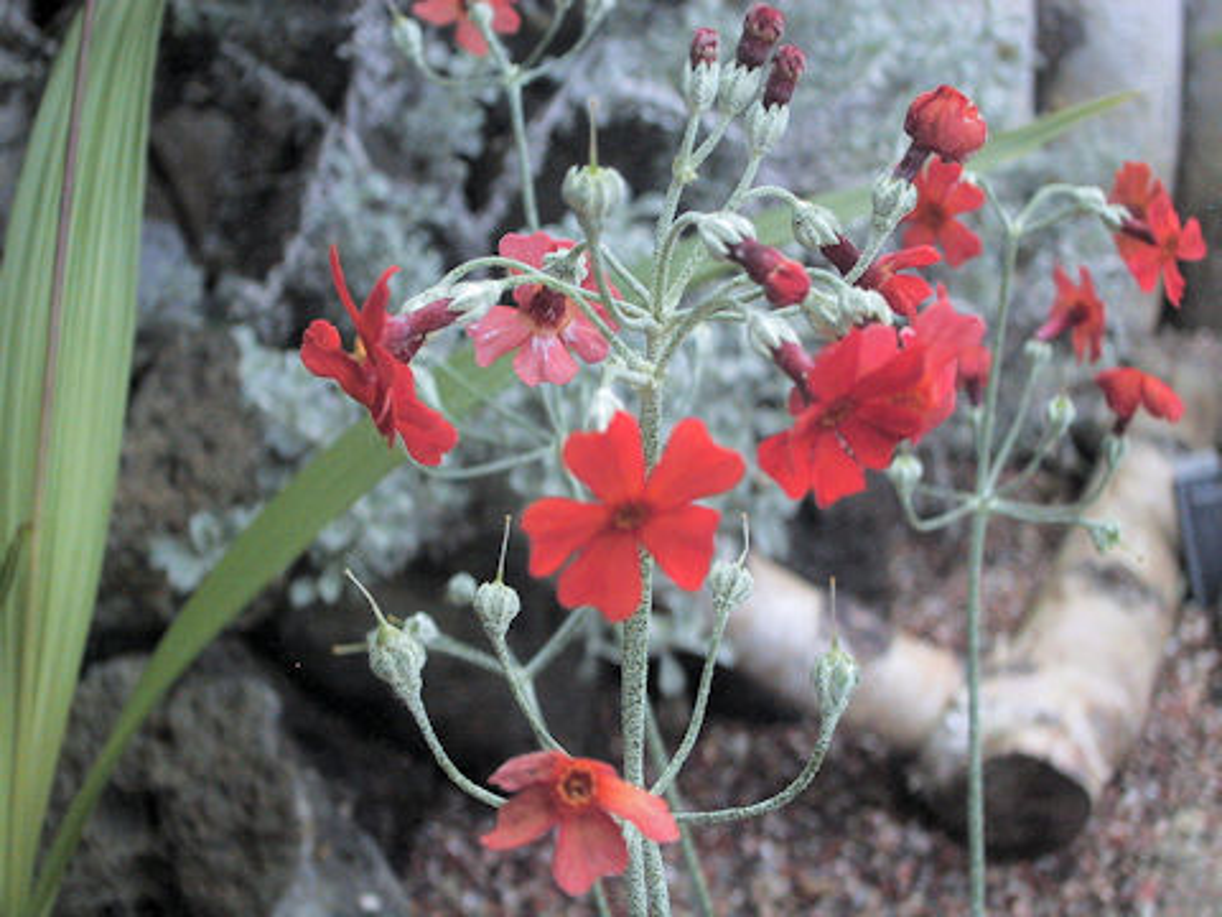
camera to the red flower petal at [691, 467] distance pls
(in mm) Just the number. Answer: 206
Need depth of the red flower at [630, 515] from the camera. (in mm) Just the number. Answer: 209
How far is it from the dark red bud tip at [945, 126] over to the red flower petal at [691, 467] (mm)? Just the number. Answer: 57
How far does the dark red bud tip at [945, 126] lie from the point of view of this shot (mm)? Just the number. Answer: 231
